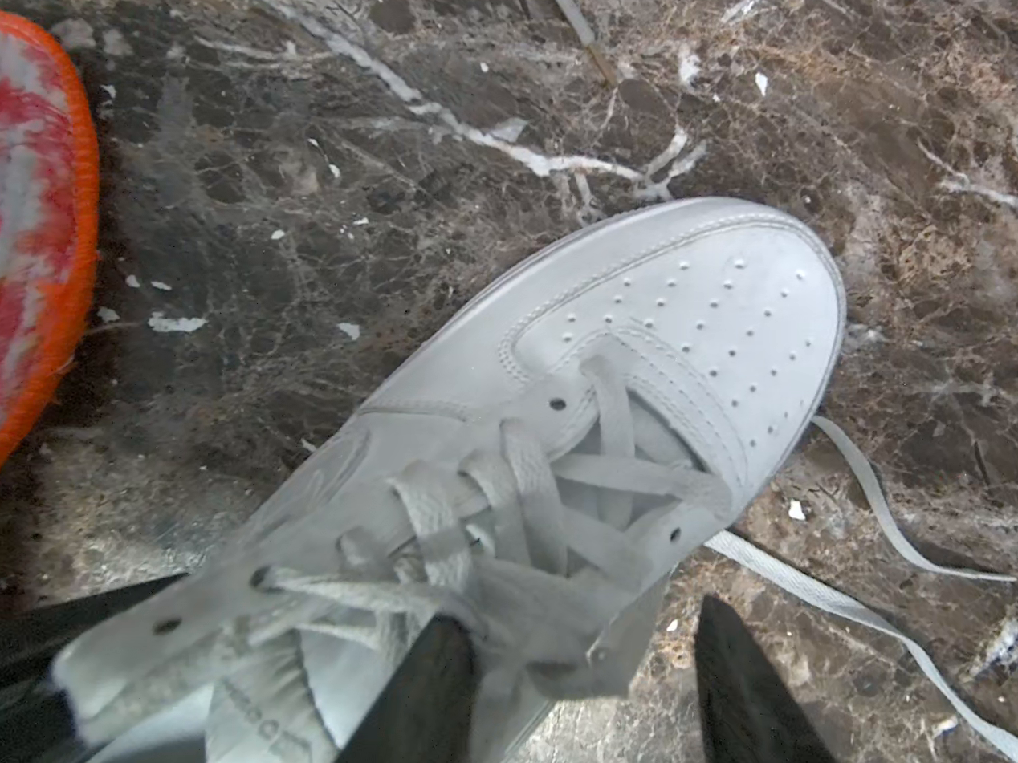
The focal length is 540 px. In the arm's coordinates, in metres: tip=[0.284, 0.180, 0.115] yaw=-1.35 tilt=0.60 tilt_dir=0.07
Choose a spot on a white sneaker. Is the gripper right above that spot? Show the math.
White sneaker: at (592, 420)
Going straight down, the gripper lands at: (549, 512)
Error right in the image ≈ 0.005 m
Error up in the image ≈ 0.034 m
Image right, in the arm's axes = (cos(yaw), sin(yaw)) = (cos(-1.35), sin(-1.35)) = (0.219, -0.976)
Image up, in the arm's axes = (-sin(yaw), cos(yaw)) = (0.976, 0.219)
Move = error right * image right + error up * image up = 0.005 * (0.219, -0.976) + 0.034 * (0.976, 0.219) = (0.034, 0.003) m
New position = tip + move = (0.284, 0.180) + (0.034, 0.003) = (0.318, 0.183) m
Distance to move = sqrt(0.034^2 + 0.003^2) = 0.034 m
Lined up (within 0.02 m)? 0.034 >= 0.02, so no
